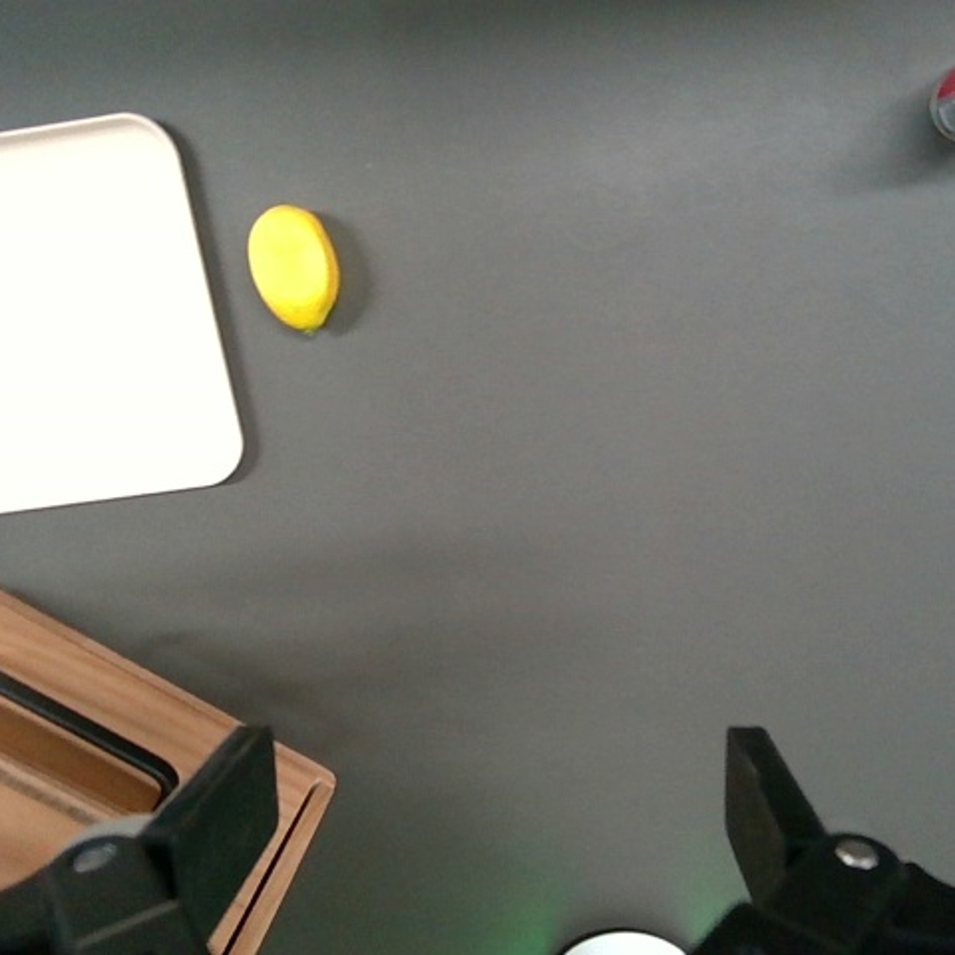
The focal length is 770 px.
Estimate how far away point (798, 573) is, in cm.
60.6
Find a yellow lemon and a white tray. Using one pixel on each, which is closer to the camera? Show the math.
Yellow lemon: at (295, 269), depth ≈ 52.1 cm
White tray: at (60, 363), depth ≈ 57.5 cm
Compare the depths: 52.1 < 57.5
Closer to the camera: yellow lemon
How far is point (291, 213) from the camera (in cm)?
51.9
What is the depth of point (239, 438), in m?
0.585
